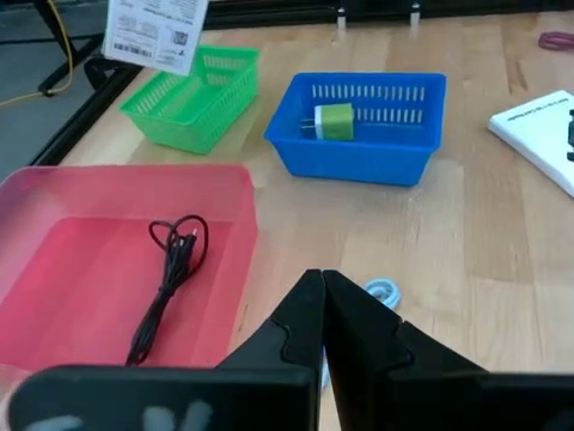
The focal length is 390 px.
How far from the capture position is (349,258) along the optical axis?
0.33 metres

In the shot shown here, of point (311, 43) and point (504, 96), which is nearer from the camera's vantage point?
point (504, 96)

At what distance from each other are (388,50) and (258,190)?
0.29 m

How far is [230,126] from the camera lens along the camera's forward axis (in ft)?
1.55

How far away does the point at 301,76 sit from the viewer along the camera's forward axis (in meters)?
0.42

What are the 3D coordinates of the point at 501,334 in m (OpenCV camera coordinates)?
(0.147, 0.082, 0.267)

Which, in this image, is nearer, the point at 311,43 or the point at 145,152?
the point at 145,152

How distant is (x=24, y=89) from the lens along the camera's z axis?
277.3cm

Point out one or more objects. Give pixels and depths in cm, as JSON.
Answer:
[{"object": "green bin", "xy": [189, 98], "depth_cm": 52.0}]

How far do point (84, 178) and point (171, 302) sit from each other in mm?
155

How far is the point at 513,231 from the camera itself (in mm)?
318

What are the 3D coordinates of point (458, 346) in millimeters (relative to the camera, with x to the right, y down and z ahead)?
(117, 90, 267)

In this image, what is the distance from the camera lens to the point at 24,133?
7.749ft

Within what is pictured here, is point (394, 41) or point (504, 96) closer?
point (504, 96)

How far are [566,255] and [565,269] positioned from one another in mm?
14

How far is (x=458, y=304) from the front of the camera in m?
0.29

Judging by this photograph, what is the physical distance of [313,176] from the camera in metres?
0.40

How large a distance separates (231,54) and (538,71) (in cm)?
36.3
